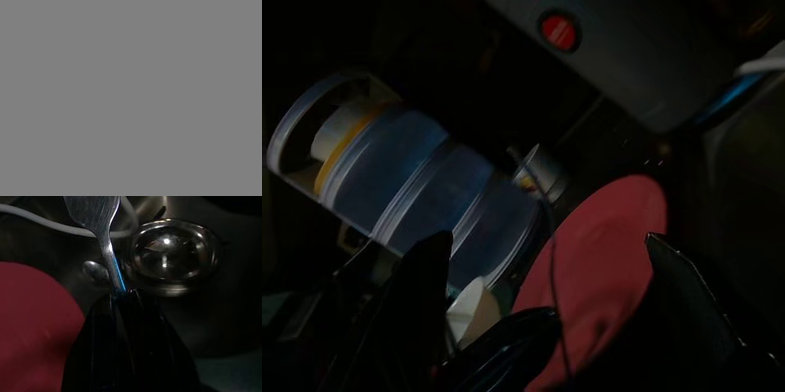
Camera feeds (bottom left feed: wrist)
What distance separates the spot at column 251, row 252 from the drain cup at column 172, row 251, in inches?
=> 5.4 in.
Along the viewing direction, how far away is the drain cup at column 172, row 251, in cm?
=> 49.6 cm.
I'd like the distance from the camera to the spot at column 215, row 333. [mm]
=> 427 mm.
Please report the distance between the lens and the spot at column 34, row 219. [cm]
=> 38.0 cm.
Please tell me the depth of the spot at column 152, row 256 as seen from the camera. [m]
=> 0.487 m.
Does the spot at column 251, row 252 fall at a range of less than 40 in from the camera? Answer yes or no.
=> Yes.
